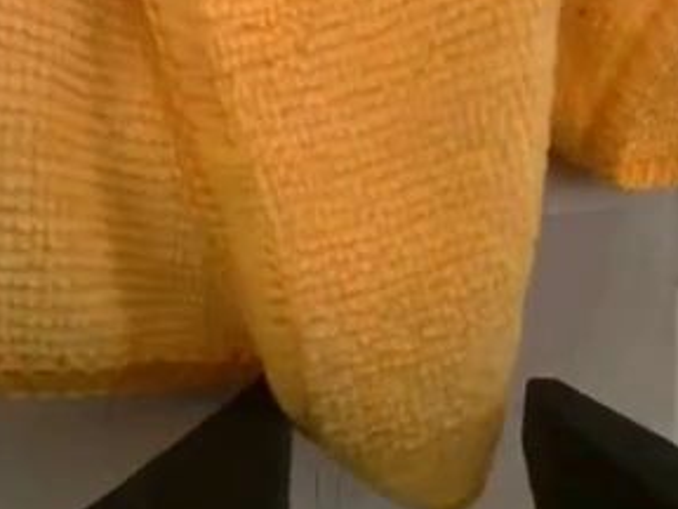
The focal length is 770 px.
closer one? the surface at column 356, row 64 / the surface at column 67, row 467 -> The surface at column 356, row 64.
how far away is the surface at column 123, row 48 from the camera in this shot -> 0.087 metres.
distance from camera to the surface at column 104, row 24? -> 0.086 metres.
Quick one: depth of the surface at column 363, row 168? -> 0.087 metres.
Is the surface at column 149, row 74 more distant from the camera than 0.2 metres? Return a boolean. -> False
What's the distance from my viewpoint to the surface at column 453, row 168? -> 0.088 metres.
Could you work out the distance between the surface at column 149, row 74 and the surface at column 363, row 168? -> 0.027 metres.
